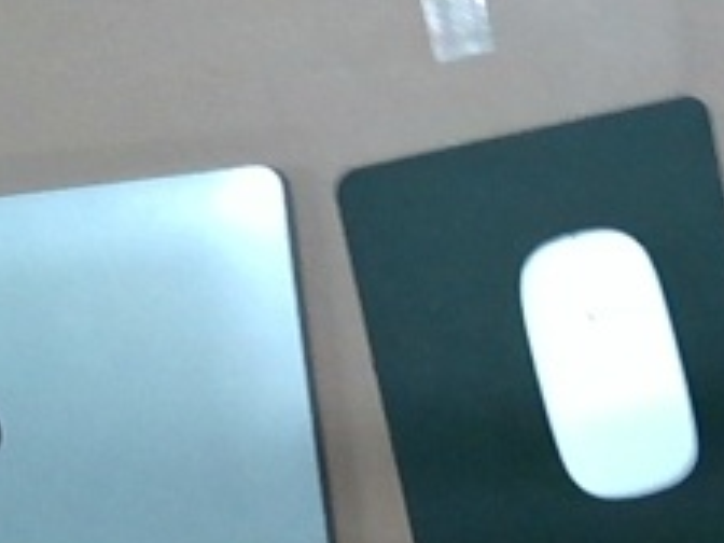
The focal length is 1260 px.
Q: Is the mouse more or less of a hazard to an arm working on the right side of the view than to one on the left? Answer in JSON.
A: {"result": "more"}
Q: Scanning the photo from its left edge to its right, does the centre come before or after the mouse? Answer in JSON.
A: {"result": "before"}
